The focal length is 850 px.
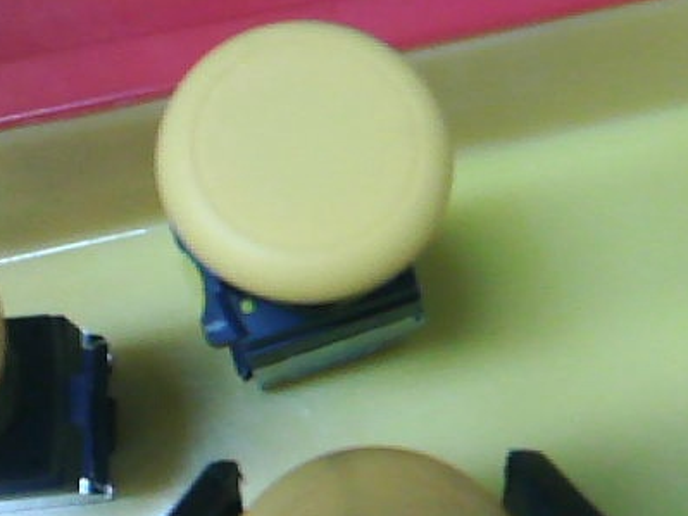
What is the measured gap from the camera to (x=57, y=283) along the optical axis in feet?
0.592

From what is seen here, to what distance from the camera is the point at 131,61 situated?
0.163 meters

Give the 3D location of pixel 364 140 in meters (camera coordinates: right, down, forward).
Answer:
(0.003, -0.015, 0.109)

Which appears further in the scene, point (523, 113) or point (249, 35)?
point (523, 113)

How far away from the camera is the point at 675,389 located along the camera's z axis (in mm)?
178

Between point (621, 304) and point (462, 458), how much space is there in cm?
4.9

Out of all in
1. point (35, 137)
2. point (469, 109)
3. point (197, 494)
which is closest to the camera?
point (197, 494)

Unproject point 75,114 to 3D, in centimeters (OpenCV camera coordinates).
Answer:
(-5.0, -2.6, 16.0)

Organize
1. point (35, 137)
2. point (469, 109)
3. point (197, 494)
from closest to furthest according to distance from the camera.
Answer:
point (197, 494) → point (35, 137) → point (469, 109)

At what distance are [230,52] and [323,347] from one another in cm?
6.0

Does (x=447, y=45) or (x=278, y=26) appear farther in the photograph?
(x=447, y=45)

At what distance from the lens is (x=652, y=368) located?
17.9 centimetres

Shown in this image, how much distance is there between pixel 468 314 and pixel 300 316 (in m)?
0.054

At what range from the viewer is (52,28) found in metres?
0.200

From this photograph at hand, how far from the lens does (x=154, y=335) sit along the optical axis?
17.8cm

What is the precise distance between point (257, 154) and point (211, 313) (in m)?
0.039

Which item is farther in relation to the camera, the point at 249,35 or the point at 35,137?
the point at 35,137

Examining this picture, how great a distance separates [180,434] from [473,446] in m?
0.059

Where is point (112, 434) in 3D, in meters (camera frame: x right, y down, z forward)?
(-0.044, 0.034, 0.164)

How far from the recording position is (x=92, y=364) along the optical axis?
15.3 centimetres

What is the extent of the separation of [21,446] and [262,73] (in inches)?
2.67

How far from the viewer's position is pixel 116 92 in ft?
0.528

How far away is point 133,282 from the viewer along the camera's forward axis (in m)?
0.181
